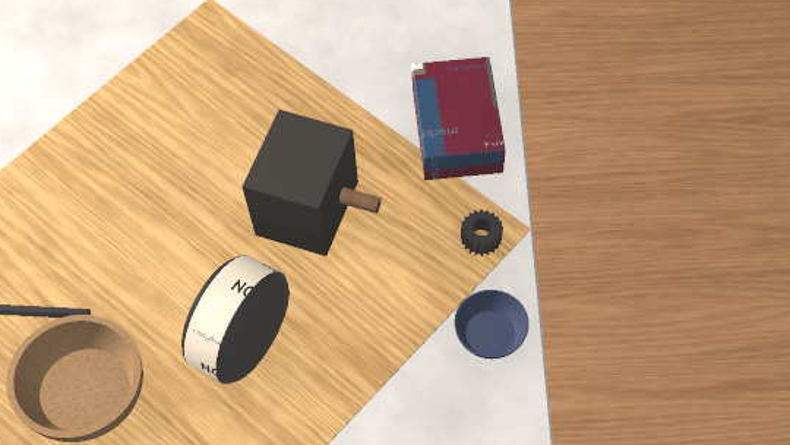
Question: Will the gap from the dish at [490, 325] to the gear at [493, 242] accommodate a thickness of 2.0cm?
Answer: yes

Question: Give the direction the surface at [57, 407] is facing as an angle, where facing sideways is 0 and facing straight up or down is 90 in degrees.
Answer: 90°

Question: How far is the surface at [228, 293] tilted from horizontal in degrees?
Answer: 0°

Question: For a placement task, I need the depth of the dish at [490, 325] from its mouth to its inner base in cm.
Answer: 1.7cm

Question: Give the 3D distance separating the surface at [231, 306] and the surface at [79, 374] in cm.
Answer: 14.4cm

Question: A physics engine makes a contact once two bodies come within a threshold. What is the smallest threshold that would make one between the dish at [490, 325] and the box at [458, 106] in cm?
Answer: 10.7cm

